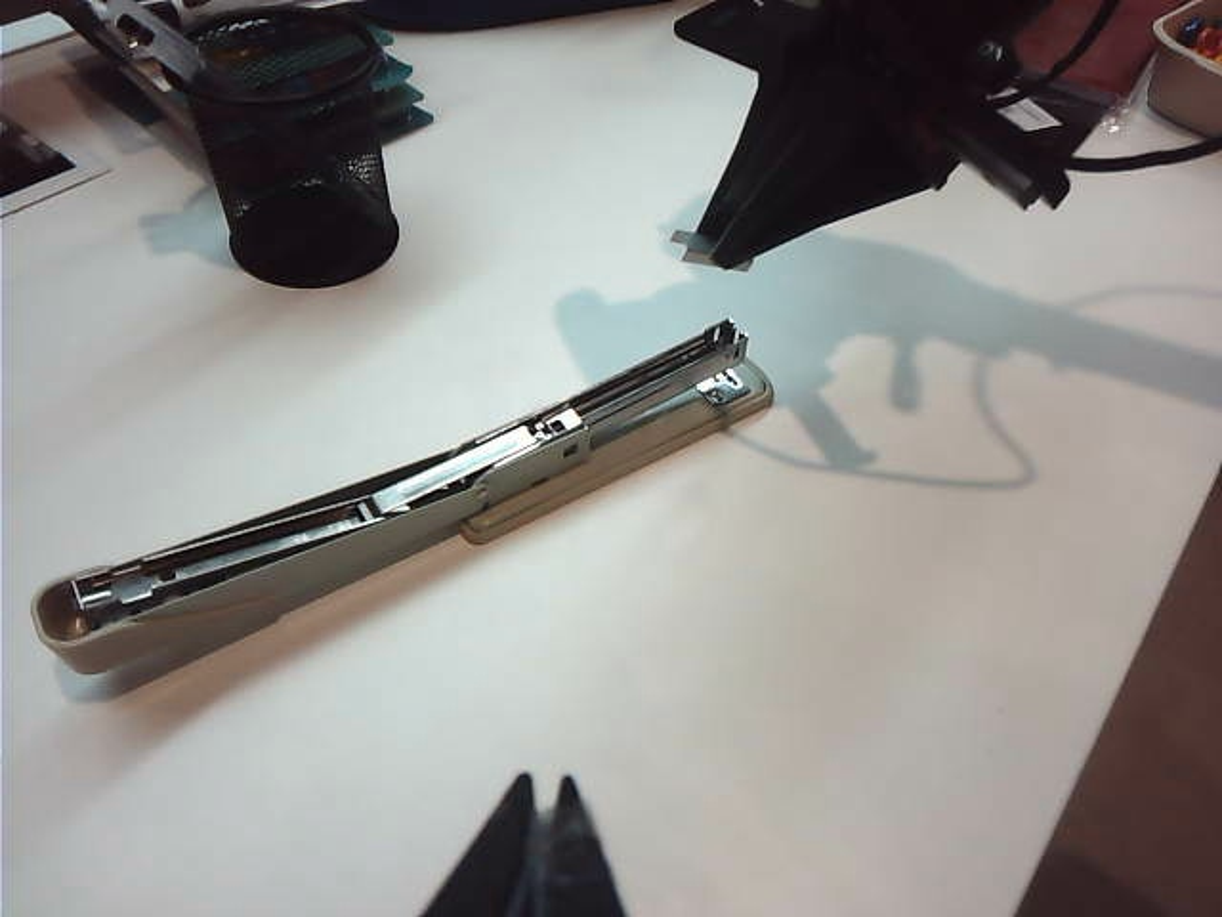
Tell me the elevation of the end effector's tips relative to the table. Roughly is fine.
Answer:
0.19 m
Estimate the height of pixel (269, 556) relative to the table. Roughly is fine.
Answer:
0.03 m
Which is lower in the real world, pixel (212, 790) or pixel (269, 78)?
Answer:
pixel (212, 790)
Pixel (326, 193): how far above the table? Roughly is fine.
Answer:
0.03 m
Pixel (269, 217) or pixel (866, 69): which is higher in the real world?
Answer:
pixel (866, 69)
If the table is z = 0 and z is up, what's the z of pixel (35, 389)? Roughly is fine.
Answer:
0.00 m
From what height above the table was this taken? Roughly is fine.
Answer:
0.29 m
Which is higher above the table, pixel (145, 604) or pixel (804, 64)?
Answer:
pixel (804, 64)
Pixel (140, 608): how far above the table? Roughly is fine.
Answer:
0.04 m
